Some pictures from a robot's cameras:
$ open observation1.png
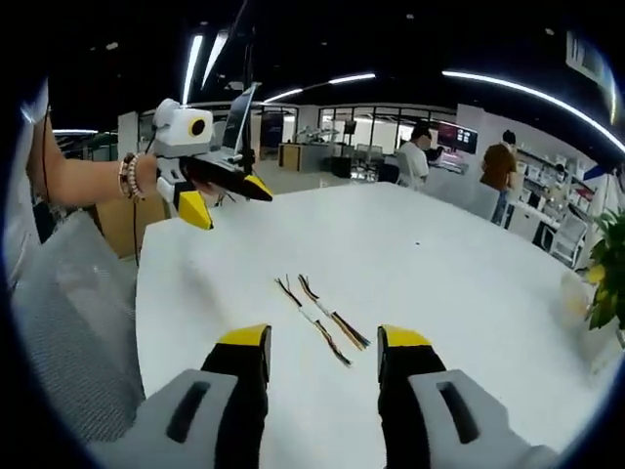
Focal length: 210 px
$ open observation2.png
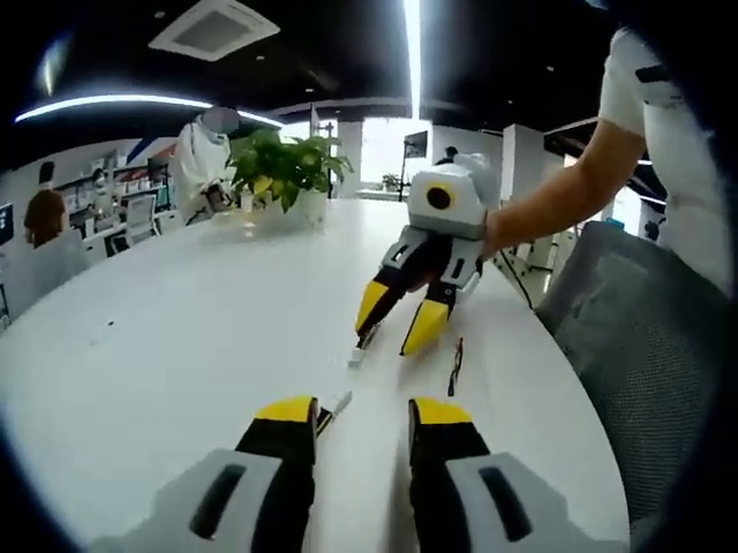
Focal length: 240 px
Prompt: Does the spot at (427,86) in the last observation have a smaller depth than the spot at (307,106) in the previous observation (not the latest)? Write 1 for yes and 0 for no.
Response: 1

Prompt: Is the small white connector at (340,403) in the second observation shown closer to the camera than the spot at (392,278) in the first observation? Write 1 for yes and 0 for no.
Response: 1

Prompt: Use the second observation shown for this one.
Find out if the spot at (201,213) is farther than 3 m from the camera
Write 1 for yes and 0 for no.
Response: 0

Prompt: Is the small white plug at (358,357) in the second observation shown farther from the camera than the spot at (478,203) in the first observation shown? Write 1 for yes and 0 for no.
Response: 0

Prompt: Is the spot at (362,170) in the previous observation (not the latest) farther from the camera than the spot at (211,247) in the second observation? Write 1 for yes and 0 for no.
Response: 1

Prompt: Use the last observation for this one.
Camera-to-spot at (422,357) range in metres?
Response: 0.22 m.

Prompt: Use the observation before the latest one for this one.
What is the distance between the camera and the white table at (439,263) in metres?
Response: 0.40 m.

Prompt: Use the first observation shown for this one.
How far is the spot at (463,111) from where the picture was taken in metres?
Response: 3.69 m.

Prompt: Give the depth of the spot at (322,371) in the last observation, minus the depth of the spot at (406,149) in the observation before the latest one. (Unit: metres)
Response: -1.89 m.

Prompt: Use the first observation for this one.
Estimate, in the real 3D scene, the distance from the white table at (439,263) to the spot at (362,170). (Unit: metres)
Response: 4.97 m.

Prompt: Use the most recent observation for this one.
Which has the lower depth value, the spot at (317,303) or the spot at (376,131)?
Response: The spot at (317,303).

